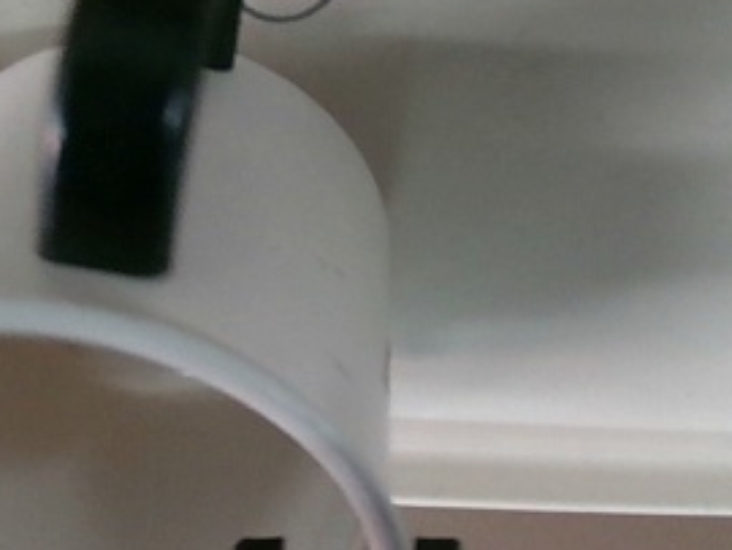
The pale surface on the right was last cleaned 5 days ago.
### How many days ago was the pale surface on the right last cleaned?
5 days ago

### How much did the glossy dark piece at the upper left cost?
I can't tell its cost from the photo.

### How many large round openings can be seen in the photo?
There is one large round opening.

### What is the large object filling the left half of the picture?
A white cup

### How far into the scene is the white cup near (166,358), counting from the camera, in millimetres? Answer in a sentence.
Along the camera's viewing axis, the white cup near (166,358) is 129 millimeters out.

